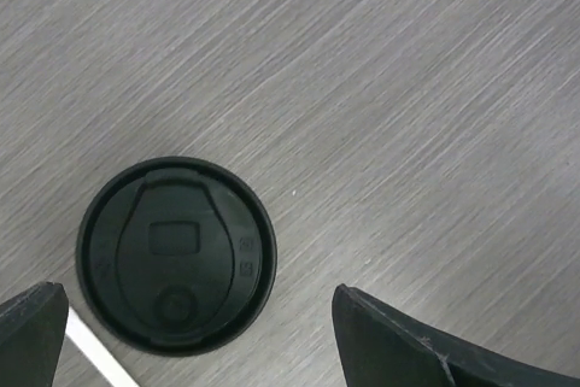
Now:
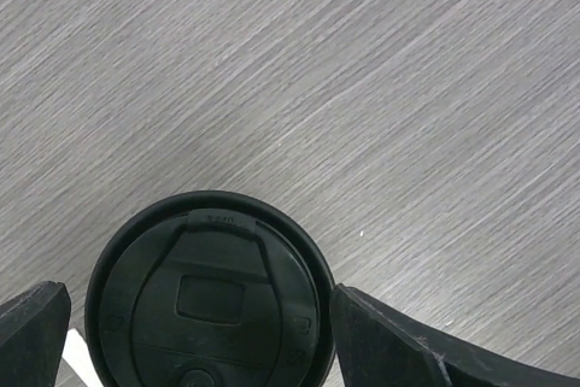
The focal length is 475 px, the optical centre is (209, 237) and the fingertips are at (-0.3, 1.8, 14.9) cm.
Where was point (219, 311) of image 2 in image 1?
[182, 245]
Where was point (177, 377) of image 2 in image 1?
[159, 302]
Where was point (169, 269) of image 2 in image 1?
[138, 220]
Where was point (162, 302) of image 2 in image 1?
[137, 246]
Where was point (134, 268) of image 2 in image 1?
[111, 224]
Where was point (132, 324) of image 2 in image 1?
[117, 268]
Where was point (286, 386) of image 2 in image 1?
[243, 292]
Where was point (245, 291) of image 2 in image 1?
[199, 226]
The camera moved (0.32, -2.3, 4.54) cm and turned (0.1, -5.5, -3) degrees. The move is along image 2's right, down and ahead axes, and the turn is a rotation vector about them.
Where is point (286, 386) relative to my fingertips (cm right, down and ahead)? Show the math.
Same point in image 1: (243, 292)
Lens distortion: small
Without the rotation = (243, 292) rotated by (-0.1, 5.5, 3) degrees = (286, 296)
Parallax in y = 296 - 386 = -90 px
Pixels from centre = 296 - 237 = 59 px
Depth = (focal length * move down - pixels from centre * move ahead) / parallax = (475 * (-2.3) - 59 * 4.54) / (-90) = (-1092.5 - 267.86) / (-90) = -1360.36 / (-90) = 15.1 cm
Right of the camera = (x - centre x) * depth / focal length = (286 - 209) * 15.1 / 475 = 2.4 cm
Down from the camera = (y - centre y) * depth / focal length = (386 - 237) * 15.1 / 475 = 4.7 cm
Offset = (right, down, depth) - fingertips = (2.4, 4.7, 15.1) - (-0.3, 1.8, 14.9) = (2.7, 2.9, 0.2) cm
If I closed now, would that point be between the fingertips? no
